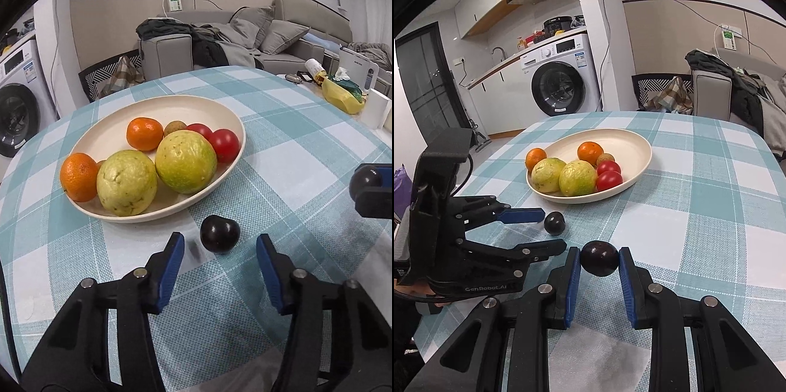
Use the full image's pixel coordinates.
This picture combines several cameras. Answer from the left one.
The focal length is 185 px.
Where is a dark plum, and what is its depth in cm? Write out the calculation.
Pixel: (220, 234)
Opposite edges: (200, 229), (238, 241)
Apparent size = sqrt((238 - 200)**2 + (241 - 229)**2) = 40 px
True size ~ 3.1 cm
Distance from the camera = focal length * true size / apparent size = 185 * 3.1 / 40 = 14.3 cm
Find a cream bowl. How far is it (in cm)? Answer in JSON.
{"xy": [104, 133], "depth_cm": 24.7}
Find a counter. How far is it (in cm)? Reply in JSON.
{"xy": [285, 169], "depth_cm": 21.8}
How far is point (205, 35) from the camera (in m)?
0.948
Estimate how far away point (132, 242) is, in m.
0.156
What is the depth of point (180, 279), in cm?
13.7
